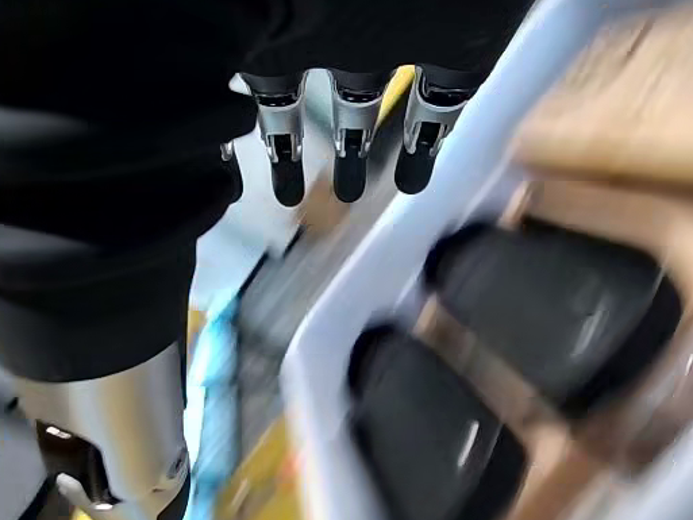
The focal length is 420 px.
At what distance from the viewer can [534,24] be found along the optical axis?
15.91 inches

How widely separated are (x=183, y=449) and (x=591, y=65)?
41.3 centimetres

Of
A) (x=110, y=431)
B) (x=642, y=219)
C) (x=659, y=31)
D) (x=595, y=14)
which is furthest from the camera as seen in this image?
(x=595, y=14)

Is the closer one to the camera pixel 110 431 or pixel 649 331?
pixel 110 431

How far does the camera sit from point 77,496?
0.070m

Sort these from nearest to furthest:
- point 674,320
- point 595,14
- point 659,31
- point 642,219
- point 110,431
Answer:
point 110,431
point 674,320
point 642,219
point 659,31
point 595,14

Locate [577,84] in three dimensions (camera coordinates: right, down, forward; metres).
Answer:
(0.189, -0.144, 0.362)

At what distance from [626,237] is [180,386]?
277 millimetres

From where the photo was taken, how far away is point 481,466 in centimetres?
25.3

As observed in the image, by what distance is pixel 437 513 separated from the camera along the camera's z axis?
0.851 ft

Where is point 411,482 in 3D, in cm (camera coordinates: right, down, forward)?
(4.4, 15.1, 28.8)

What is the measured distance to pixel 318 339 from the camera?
446 mm

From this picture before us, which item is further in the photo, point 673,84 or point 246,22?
point 673,84

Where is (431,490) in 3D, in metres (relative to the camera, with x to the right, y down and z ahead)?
(0.054, 0.147, 0.272)

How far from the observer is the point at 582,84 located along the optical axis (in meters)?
0.358

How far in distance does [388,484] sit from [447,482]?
54 mm

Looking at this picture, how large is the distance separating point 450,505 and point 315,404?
153 millimetres

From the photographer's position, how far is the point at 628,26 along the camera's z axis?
349 mm

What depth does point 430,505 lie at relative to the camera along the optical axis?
0.880 ft

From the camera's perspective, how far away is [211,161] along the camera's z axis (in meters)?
0.062
